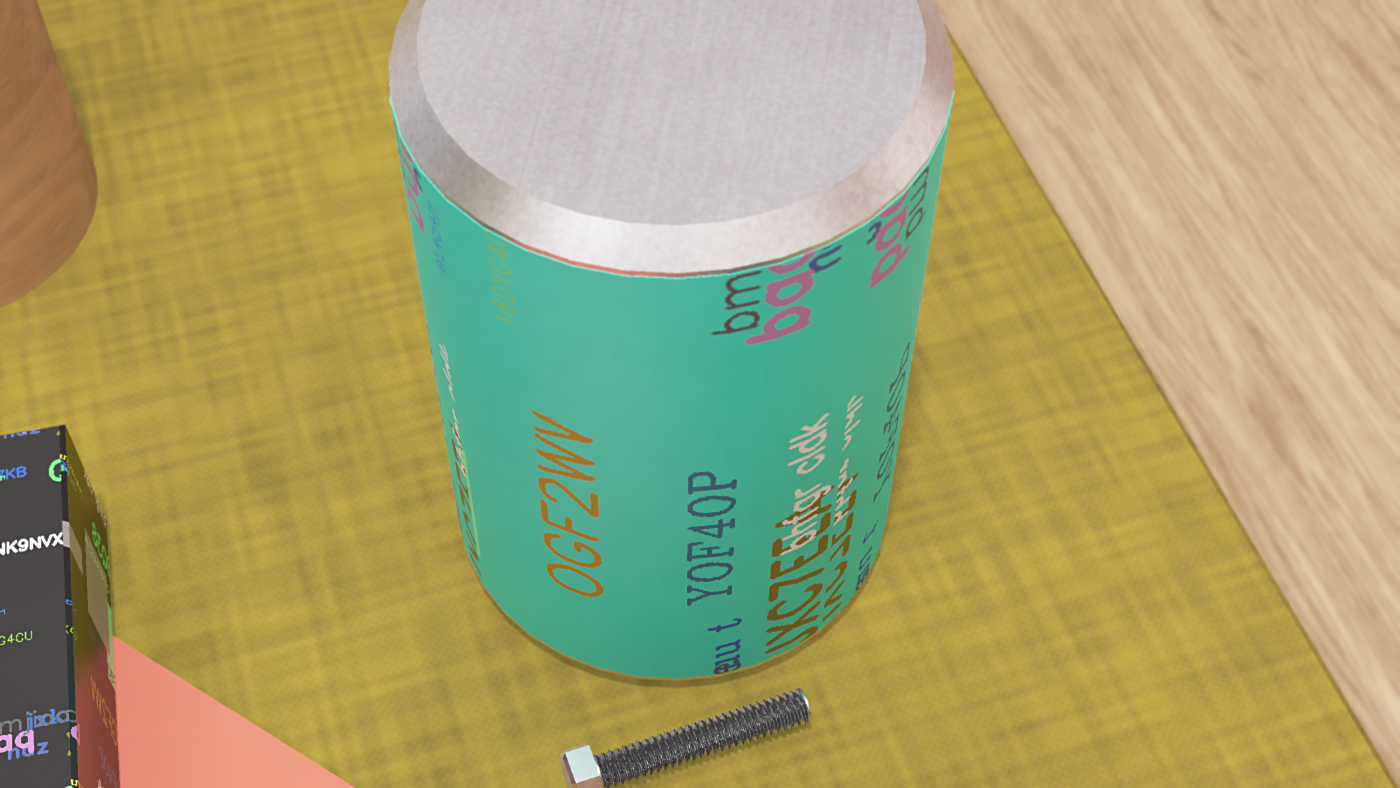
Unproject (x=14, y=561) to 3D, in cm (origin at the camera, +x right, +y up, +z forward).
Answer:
(-10.4, -2.5, 29.6)

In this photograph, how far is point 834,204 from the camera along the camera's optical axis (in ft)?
0.784

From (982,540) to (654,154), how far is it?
0.407 feet

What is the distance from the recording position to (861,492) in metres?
0.298

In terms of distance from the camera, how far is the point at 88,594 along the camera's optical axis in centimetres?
30.7

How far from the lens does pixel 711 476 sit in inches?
10.66

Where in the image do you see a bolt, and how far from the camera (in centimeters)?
(684, 742), 30.8 centimeters

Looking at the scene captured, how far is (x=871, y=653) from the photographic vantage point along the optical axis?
0.325 m

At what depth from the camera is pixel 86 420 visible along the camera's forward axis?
352mm

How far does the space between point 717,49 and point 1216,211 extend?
1.026 metres

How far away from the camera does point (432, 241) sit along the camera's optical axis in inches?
10.09

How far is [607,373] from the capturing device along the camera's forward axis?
0.829 feet

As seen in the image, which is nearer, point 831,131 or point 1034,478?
point 831,131

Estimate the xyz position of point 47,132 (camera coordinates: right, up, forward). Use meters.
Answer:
(-0.118, 0.047, 0.356)

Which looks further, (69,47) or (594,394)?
(69,47)

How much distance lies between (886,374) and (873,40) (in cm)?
5.0

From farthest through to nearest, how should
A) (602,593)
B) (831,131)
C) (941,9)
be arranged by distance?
(941,9)
(602,593)
(831,131)

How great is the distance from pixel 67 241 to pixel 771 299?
18.4cm
